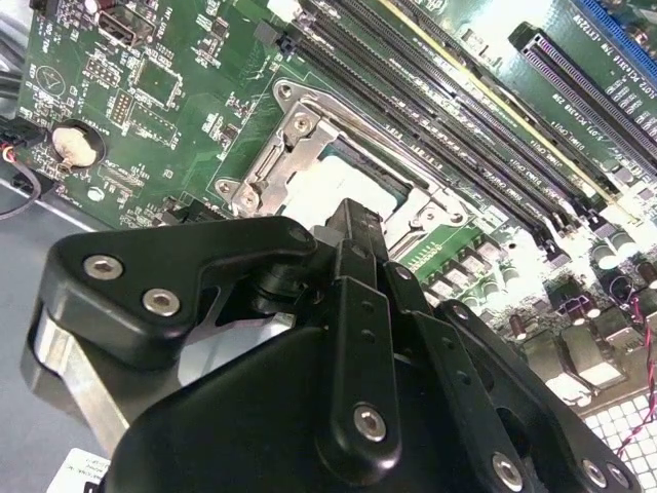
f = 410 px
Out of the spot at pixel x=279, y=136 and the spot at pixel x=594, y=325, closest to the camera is the spot at pixel x=279, y=136.
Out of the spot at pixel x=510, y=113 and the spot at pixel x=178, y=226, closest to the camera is the spot at pixel x=178, y=226.
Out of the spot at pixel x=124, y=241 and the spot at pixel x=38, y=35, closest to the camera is the spot at pixel x=124, y=241.
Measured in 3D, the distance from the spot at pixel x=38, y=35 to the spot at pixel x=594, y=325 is 29.5 cm.
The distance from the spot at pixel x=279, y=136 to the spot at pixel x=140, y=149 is 7.1 cm.
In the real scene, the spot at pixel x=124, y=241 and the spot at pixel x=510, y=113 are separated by 14.6 cm, point to point.
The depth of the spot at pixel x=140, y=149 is 19.0 cm.
